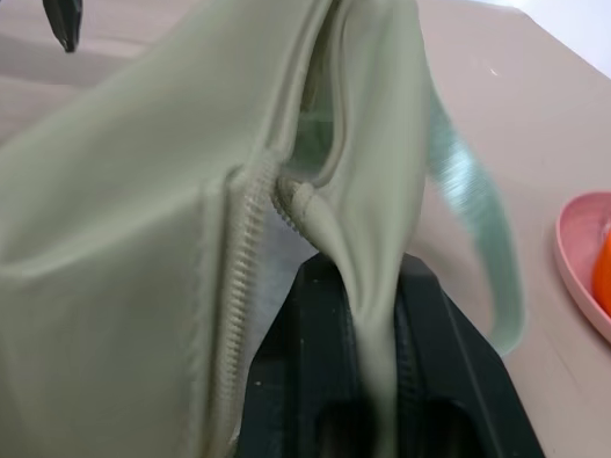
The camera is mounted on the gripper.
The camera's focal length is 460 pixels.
Measured from the camera, the spot at pixel (500, 372) is 6 cm away.
The camera is separated from the zipper teeth at (242, 261) by 8 cm.
Along the camera's viewing axis, the spot at pixel (394, 356) is 6 cm out.
